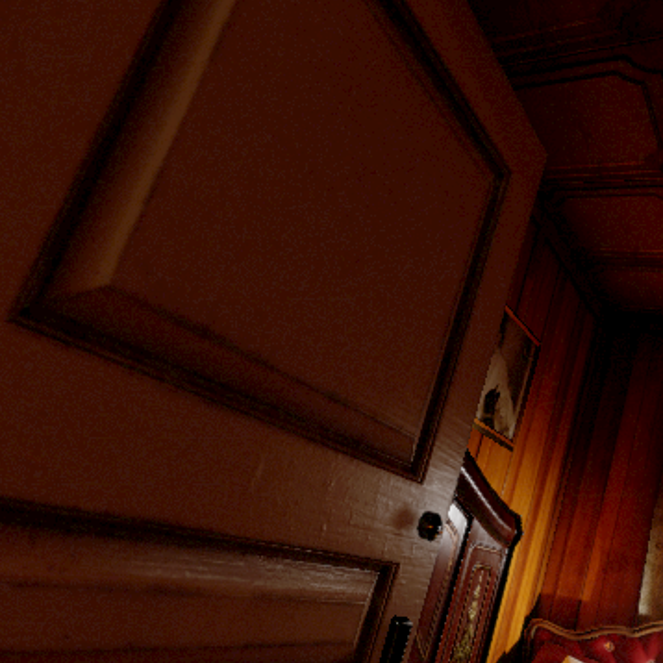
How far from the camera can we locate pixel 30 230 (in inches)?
21.5

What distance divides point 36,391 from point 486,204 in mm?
956

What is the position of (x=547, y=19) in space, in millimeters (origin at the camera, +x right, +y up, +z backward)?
(748, 1083, -2034)

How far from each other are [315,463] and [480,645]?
1377 mm

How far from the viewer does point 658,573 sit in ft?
11.3

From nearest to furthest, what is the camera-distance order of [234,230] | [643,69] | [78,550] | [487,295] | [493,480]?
[78,550]
[234,230]
[487,295]
[643,69]
[493,480]

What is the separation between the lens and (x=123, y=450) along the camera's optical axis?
2.13 ft

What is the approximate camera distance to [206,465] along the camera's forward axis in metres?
0.74

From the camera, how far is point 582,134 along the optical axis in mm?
2540

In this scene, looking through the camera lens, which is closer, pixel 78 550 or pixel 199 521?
pixel 78 550

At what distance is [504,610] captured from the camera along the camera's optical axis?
11.2 feet

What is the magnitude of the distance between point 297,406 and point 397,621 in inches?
20.6

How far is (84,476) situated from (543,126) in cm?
252

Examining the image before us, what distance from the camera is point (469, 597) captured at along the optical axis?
1801mm

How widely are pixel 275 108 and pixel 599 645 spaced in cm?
374

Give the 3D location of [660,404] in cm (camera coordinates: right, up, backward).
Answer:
(213, -47, -385)

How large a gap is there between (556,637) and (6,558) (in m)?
3.77

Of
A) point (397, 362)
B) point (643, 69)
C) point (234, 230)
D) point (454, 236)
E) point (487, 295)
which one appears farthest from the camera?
point (643, 69)

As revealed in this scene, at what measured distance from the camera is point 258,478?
0.81 m

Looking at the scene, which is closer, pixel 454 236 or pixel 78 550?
pixel 78 550

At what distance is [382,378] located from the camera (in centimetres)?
101

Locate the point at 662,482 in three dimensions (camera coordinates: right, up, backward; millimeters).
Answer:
(1993, -906, -3594)

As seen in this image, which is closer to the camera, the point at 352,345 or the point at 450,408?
the point at 352,345
